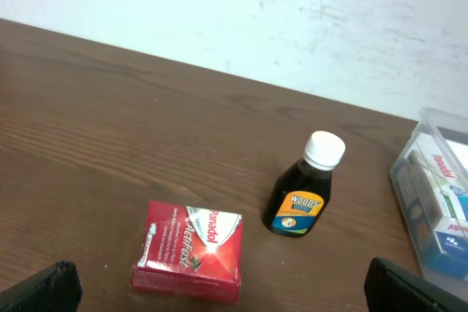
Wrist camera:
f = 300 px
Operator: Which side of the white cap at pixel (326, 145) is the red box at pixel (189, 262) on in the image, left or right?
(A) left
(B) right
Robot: A
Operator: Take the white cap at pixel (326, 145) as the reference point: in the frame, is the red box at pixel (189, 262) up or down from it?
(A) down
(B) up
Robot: A
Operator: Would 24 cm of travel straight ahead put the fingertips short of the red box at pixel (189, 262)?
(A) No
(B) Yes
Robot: A
